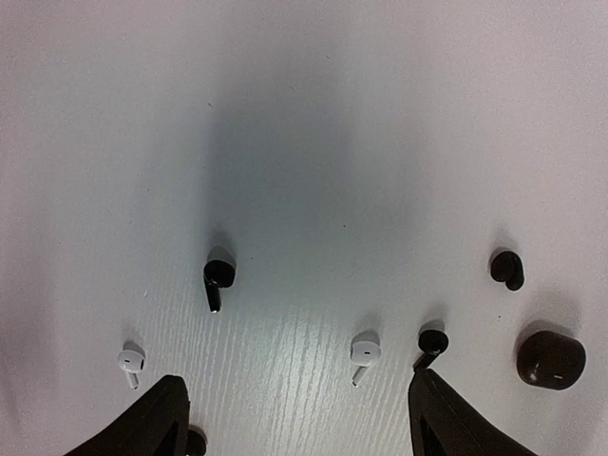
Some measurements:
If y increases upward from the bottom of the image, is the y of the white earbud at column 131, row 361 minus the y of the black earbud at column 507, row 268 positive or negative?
negative
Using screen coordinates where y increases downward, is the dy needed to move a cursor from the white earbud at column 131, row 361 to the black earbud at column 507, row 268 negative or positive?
negative
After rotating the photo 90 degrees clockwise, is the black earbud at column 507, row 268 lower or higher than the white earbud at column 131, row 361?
lower
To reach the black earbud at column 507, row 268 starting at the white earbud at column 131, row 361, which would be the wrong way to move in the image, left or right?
left
